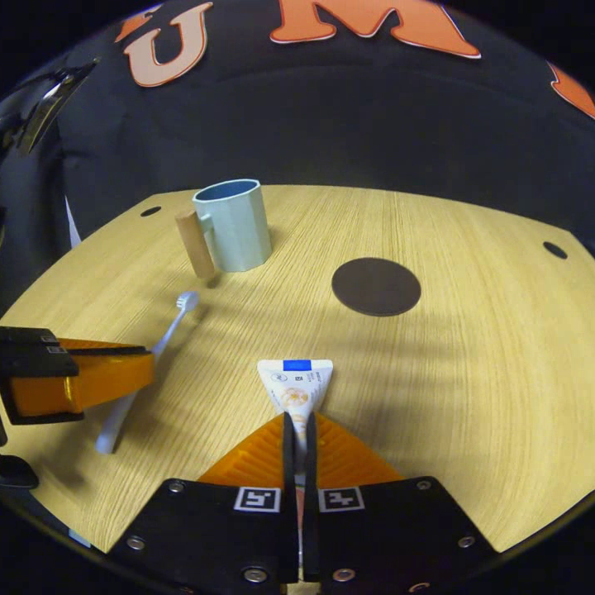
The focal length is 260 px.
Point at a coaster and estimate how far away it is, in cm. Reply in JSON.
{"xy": [376, 286], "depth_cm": 23.9}
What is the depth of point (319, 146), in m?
0.41
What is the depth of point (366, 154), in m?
0.39
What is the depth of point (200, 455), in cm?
13.5
